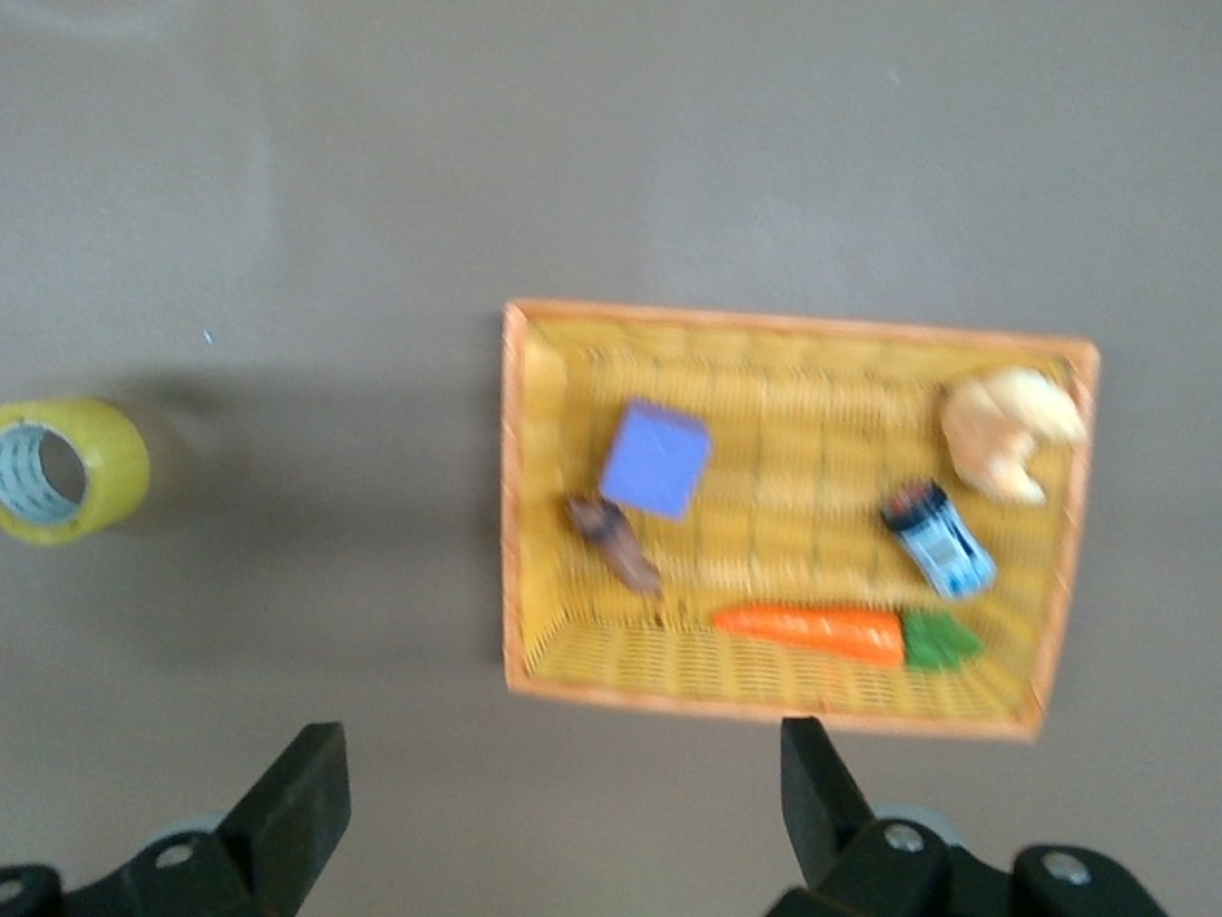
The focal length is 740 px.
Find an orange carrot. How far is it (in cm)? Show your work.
Pixel: (867, 635)
Edges: (731, 607), (903, 642)
Apparent span = √((903 − 731)² + (642 − 607)²) = 176 px
Physical span ≈ 12.9 cm
Depth = focal length × physical span ÷ apparent span = 740 × 12.9 ÷ 176 = 54.2 cm
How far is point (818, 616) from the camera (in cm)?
56.5
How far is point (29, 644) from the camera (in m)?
0.628
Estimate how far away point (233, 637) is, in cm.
61.6
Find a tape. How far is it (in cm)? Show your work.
Pixel: (62, 501)
Edges: (75, 400), (75, 539)
Apparent span = 539 − 400 = 139 px
Physical span ≈ 10.6 cm
Depth = focal length × physical span ÷ apparent span = 740 × 10.6 ÷ 139 = 56.4 cm
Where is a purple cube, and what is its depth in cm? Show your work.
Pixel: (659, 453)
Edges: (641, 508), (673, 410)
Apparent span = √((673 − 641)² + (508 − 410)²) = 103 px
Physical span ≈ 7.3 cm
Depth = focal length × physical span ÷ apparent span = 740 × 7.3 ÷ 103 = 52.4 cm
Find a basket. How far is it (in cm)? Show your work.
Pixel: (816, 409)
Edges: (502, 498), (1077, 543)
Apparent span = √((1077 − 502)² + (543 − 498)²) = 577 px
Physical span ≈ 39.5 cm
Depth = focal length × physical span ÷ apparent span = 740 × 39.5 ÷ 577 = 50.7 cm
